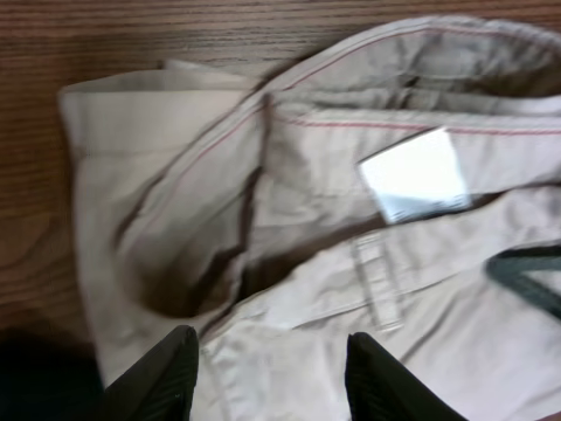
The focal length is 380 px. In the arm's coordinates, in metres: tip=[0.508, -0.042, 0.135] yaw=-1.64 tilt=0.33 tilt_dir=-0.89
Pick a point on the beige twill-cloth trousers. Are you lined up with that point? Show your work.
Beige twill-cloth trousers: at (228, 216)
Where the gripper would land: (217, 216)
Offset right in the picture ≈ 0.006 m
Offset up in the picture ≈ 0.000 m
Picture right, in the arm's axes = (cos(yaw), sin(yaw)) = (cos(-1.64), sin(-1.64)) = (-0.069, -0.998)
Picture up, in the arm's axes = (-sin(yaw), cos(yaw)) = (0.998, -0.069)
Move = offset right × picture right + offset up × picture up = 0.006 × (-0.069, -0.998) + 0.000 × (0.998, -0.069) = (0.000, -0.006) m
New position = tip + move = (0.508, -0.042) + (0.000, -0.006) = (0.508, -0.048) m
Length of the move = √(0.000² + (-0.006)²) = 0.006 m
Lined up (within 0.02 m)? 0.006 < 0.02, so yes
